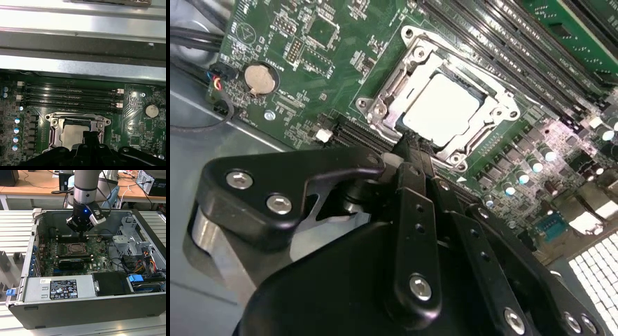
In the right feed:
[request] What's the minimum gripper opening that fits around the pale silver cpu seen at x=439, y=105 (centimeters)?
[reply] 4.3
